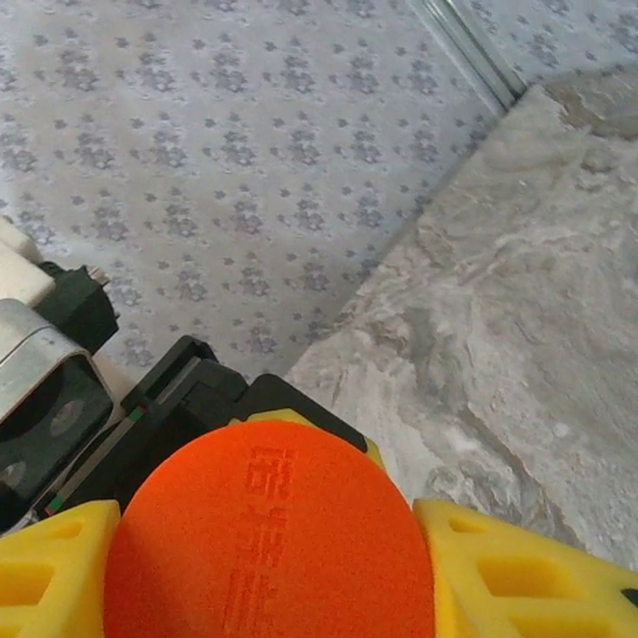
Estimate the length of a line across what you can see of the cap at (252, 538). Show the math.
Real size ≈ 4.7 cm
Endpoints: (114, 538), (423, 538)
Apparent size = 423 − 114 = 309 px
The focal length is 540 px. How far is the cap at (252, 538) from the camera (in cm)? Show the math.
Depth = focal length × real size ÷ apparent size = 540 × 4.7 ÷ 309 = 8.2 cm
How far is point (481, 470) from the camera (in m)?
0.41
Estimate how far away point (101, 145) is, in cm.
63.1
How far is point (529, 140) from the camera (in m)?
0.61
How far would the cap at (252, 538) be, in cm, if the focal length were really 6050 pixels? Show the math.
Depth = focal length × real size ÷ apparent size = 6050 × 4.7 ÷ 309 = 92.0 cm
